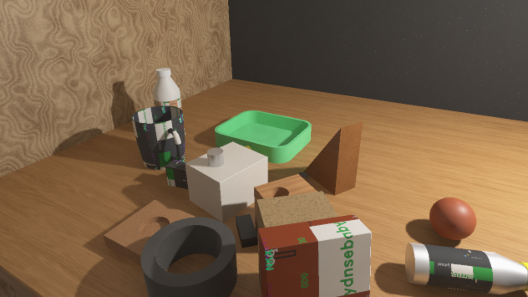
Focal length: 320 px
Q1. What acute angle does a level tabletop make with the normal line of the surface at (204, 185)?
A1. Approximately 0°.

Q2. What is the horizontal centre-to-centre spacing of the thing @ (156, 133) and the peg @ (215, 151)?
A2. Approximately 190 millimetres.

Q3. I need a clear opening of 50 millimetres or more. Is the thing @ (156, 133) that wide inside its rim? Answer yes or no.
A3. Yes.

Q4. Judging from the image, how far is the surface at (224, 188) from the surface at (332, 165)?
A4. Approximately 184 millimetres.

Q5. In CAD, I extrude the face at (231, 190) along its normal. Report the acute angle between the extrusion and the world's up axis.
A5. Approximately 90°.

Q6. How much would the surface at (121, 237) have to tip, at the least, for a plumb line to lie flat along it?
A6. Approximately 90°.

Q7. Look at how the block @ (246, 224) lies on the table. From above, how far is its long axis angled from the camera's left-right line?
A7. Approximately 76°.

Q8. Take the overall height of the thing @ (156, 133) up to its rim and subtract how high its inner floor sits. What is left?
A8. Approximately 94 millimetres.

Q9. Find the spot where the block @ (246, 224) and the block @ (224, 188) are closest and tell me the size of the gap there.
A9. Approximately 18 millimetres.

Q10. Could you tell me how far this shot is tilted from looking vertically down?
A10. Approximately 62°.

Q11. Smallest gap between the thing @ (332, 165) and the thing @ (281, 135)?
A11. Approximately 47 millimetres.

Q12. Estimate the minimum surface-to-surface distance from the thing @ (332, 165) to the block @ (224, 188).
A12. Approximately 93 millimetres.

